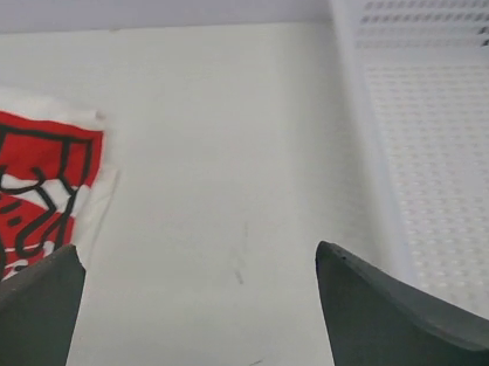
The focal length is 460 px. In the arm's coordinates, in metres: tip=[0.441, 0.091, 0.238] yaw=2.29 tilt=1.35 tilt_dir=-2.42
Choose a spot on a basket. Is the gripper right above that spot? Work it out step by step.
Basket: at (457, 36)
Where the gripper would land: (206, 355)
Error right in the picture ≈ 0.258 m
Error up in the picture ≈ 0.307 m
Picture right, in the arm's axes = (cos(yaw), sin(yaw)) = (cos(2.29), sin(2.29)) = (-0.659, 0.752)
Picture up, in the arm's axes = (-sin(yaw), cos(yaw)) = (-0.752, -0.659)
Move = error right × picture right + error up × picture up = 0.258 × (-0.659, 0.752) + 0.307 × (-0.752, -0.659) = (-0.401, -0.008) m
New position = tip + move = (0.441, 0.091) + (-0.401, -0.008) = (0.040, 0.083) m
Length of the move = √((-0.401)² + (-0.008)²) = 0.401 m
Lined up (within 0.02 m)? 0.401 ≥ 0.02, so no
